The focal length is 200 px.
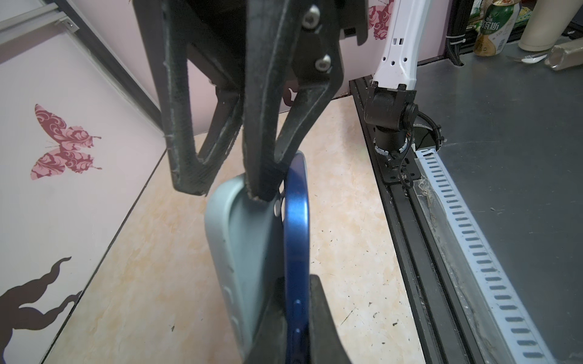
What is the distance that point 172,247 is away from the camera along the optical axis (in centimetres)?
48.9

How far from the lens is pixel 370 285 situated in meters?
0.326

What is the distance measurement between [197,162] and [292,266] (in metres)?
0.060

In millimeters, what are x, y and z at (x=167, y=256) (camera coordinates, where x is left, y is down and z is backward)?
(297, 182, -476)

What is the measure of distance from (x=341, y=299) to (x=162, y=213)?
1.699 ft

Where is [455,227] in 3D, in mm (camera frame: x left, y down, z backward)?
(-265, 84, -336)

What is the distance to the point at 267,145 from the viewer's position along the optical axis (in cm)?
7.2

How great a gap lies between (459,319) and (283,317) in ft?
1.094

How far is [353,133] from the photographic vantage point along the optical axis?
540 millimetres

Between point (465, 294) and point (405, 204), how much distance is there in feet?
0.484

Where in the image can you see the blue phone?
[296, 220]

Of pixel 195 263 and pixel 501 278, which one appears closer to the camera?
pixel 501 278

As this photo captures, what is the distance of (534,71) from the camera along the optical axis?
18.96 inches

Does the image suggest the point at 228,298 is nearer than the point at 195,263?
Yes

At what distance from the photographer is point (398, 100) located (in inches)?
13.71

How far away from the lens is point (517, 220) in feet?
1.039

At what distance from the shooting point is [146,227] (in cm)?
55.6

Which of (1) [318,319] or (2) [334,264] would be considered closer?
(1) [318,319]
